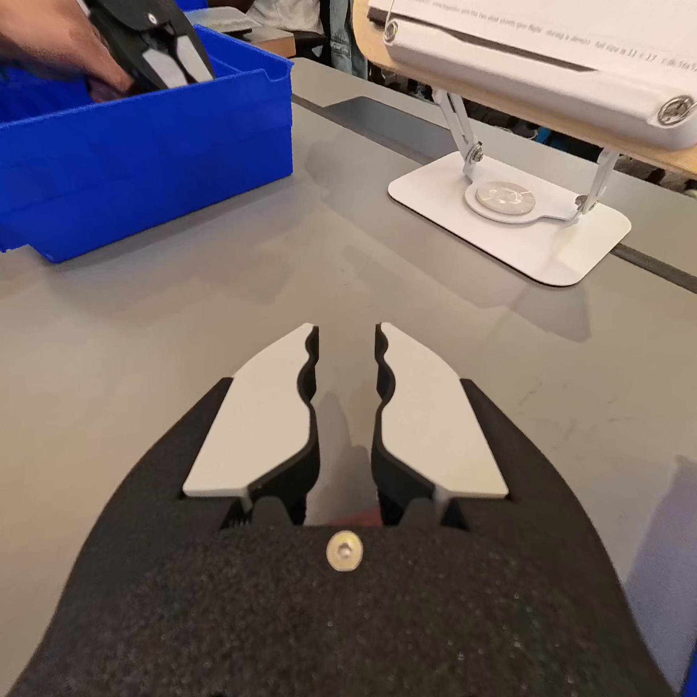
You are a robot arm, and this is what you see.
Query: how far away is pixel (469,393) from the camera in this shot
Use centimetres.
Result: 8.7 cm
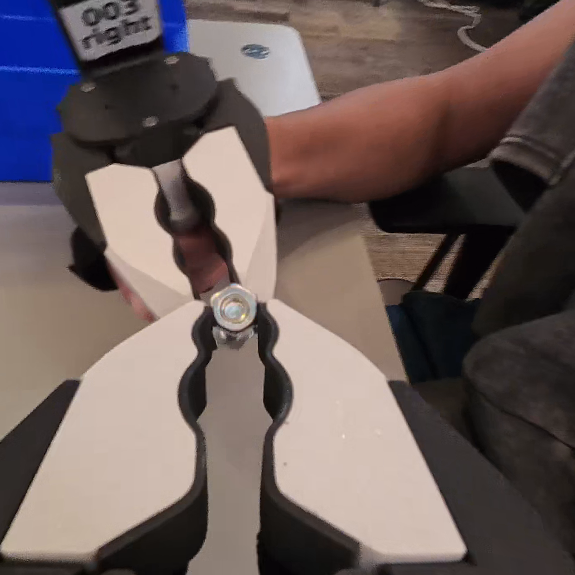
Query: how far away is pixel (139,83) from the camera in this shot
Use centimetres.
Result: 21.1 cm
